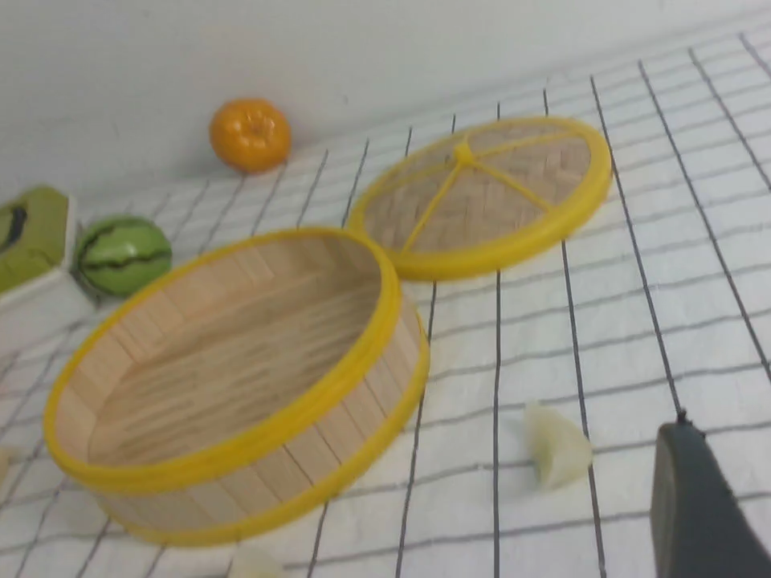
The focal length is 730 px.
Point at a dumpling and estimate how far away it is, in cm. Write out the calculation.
Pixel: (556, 442)
Opposite edges: (546, 408), (571, 481)
Span in pixels = sqrt((571 - 546)^2 + (481 - 408)^2) = 77 px
True span: about 3.9 cm
Distance from the camera = focal length * true span / span in pixels = 730 * 3.9 / 77 = 37.0 cm
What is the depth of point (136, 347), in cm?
50.2
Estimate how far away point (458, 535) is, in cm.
35.3
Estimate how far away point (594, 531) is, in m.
0.33
